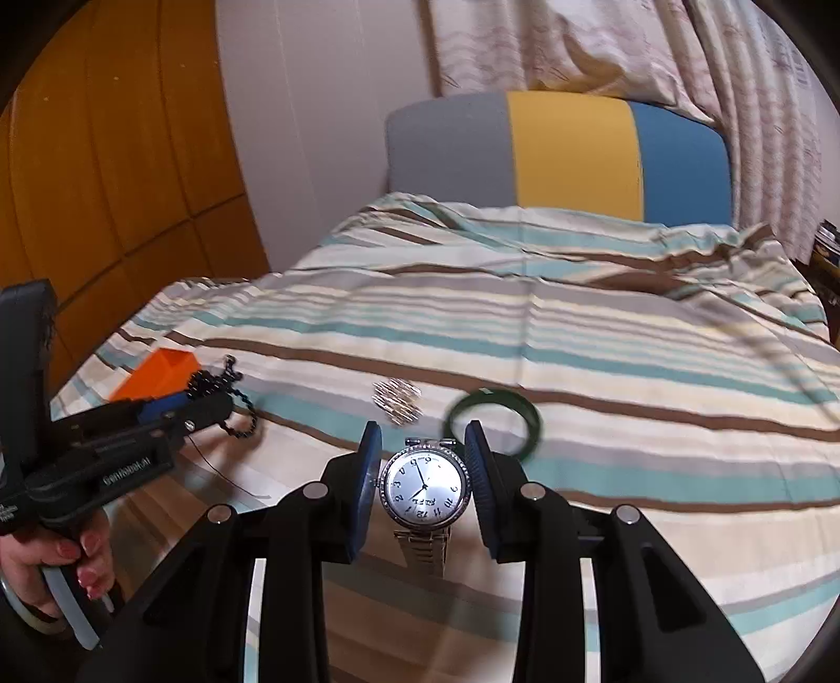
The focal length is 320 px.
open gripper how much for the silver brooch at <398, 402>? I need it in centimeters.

3.6

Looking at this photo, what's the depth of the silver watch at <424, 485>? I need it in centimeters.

9.9

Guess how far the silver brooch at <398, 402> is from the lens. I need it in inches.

10.1

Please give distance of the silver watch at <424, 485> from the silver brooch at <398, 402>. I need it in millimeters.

160

